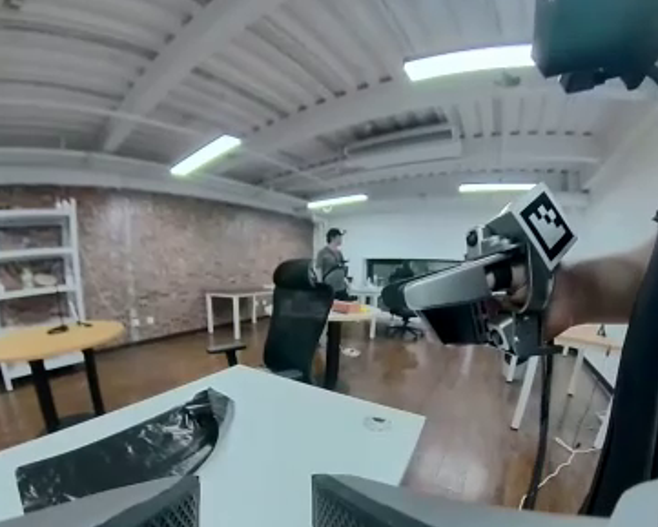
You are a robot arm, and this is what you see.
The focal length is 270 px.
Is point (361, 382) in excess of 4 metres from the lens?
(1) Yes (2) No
(2) No
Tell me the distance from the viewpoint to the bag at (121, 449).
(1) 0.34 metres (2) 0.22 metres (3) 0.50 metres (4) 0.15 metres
(1) 0.34 metres
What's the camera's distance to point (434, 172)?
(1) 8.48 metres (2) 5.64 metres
(2) 5.64 metres
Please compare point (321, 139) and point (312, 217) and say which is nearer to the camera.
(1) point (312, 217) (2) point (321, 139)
(2) point (321, 139)
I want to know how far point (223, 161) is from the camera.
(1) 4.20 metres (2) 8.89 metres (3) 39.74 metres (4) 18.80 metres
(1) 4.20 metres
